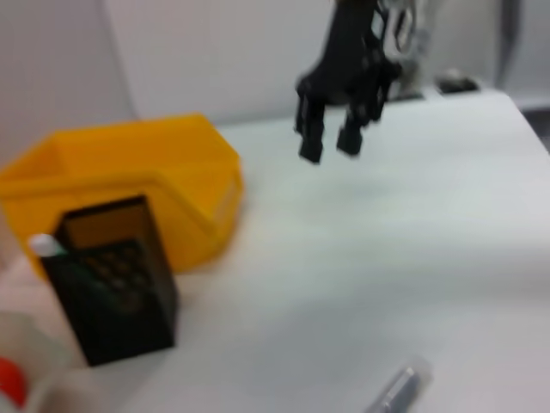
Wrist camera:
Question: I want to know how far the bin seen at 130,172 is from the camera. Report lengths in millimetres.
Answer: Approx. 456 millimetres

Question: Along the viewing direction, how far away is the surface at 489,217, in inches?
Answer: Approx. 19.6 inches

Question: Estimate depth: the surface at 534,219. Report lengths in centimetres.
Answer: Approx. 47.9 centimetres

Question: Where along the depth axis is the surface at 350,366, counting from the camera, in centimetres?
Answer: Approx. 36.9 centimetres

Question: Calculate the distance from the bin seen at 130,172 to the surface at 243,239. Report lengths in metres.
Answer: Approx. 0.145 metres

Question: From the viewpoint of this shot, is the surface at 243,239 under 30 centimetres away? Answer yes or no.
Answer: No

